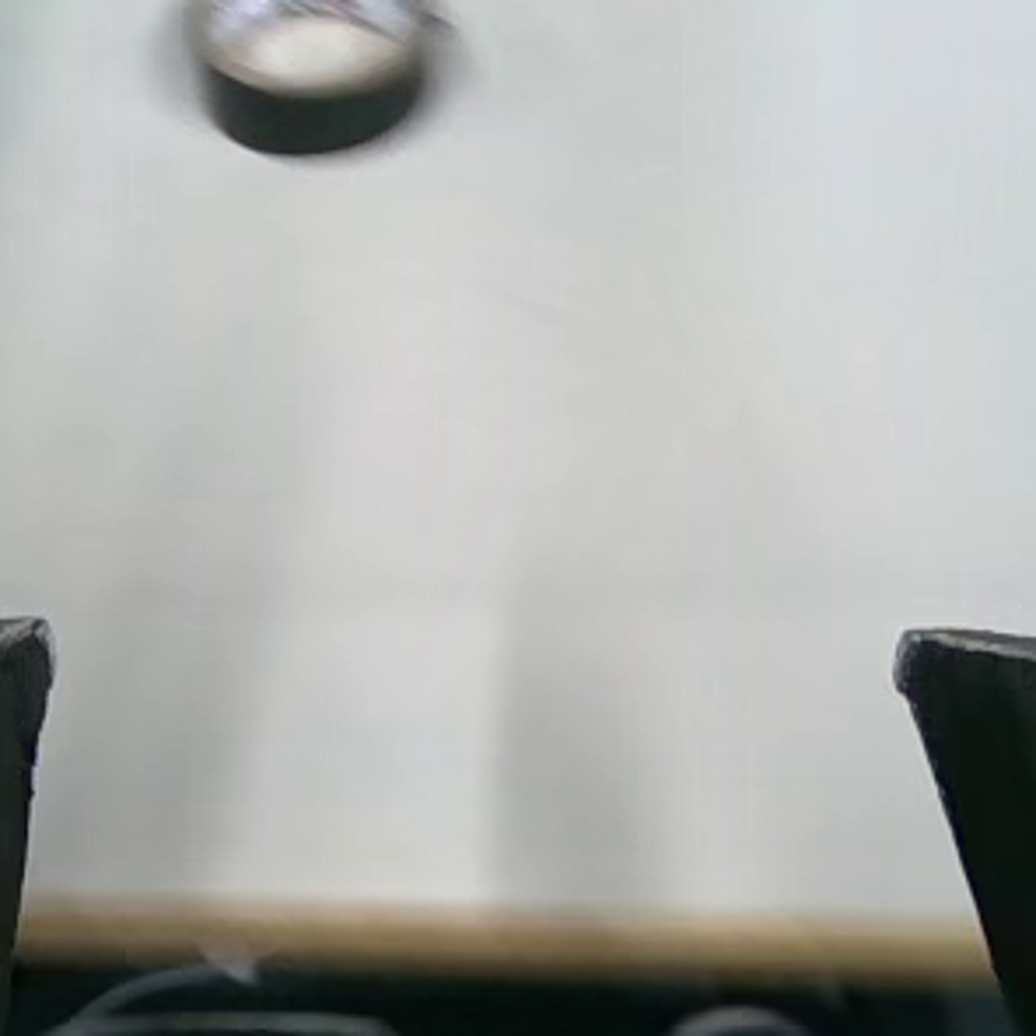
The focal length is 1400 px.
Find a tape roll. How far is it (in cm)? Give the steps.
Pixel: (309, 22)
Edges: (194, 43), (428, 43)
Span in pixels = 428 − 194 = 234 px
Actual span ≈ 4.5 cm
Distance = focal length × actual span / span in pixels = 1400 × 4.5 / 234 = 26.9 cm
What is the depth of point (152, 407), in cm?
23.9
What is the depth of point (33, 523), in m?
0.23
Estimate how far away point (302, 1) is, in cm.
27.6
